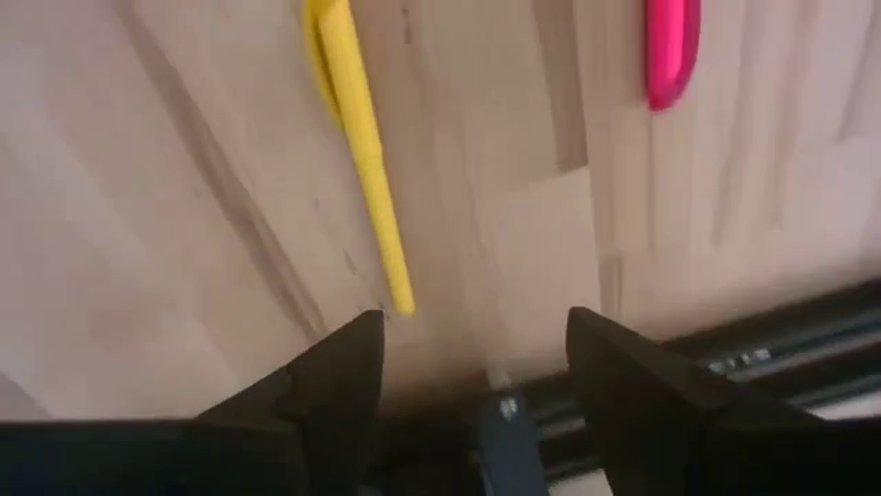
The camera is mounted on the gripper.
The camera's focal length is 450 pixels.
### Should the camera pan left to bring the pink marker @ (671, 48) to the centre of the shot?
No.

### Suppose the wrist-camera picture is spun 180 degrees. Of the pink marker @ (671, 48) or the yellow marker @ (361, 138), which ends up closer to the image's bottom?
The pink marker.

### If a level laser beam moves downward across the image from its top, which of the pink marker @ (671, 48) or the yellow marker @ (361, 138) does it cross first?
The pink marker.

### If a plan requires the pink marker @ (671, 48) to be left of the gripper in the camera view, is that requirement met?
No.

